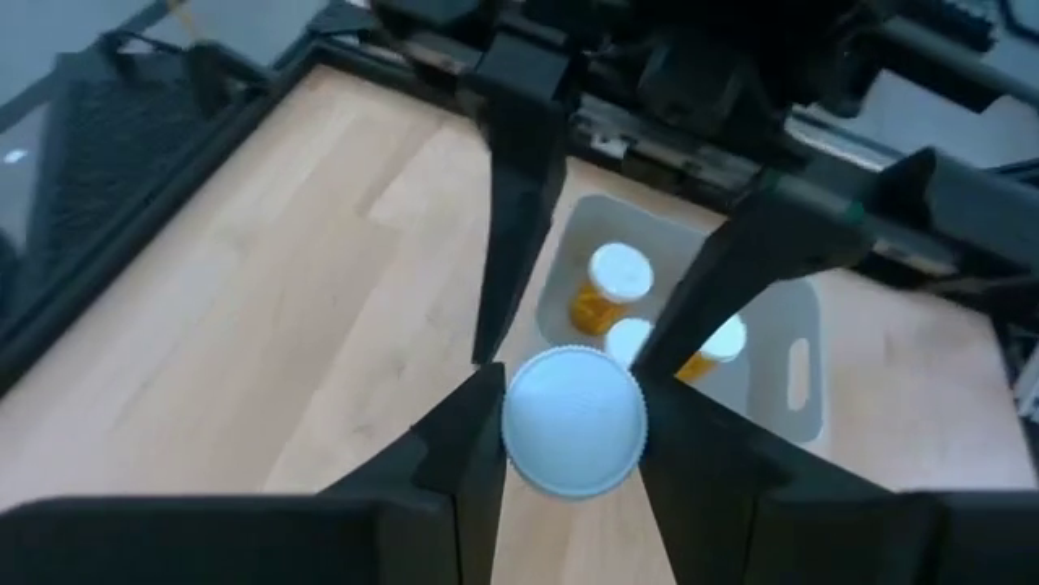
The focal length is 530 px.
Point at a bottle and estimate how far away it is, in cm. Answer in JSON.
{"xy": [619, 281], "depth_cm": 36.0}
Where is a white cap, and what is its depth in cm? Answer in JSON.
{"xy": [575, 423], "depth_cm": 9.0}
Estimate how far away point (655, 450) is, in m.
0.09
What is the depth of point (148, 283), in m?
0.36
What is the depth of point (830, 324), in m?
0.48
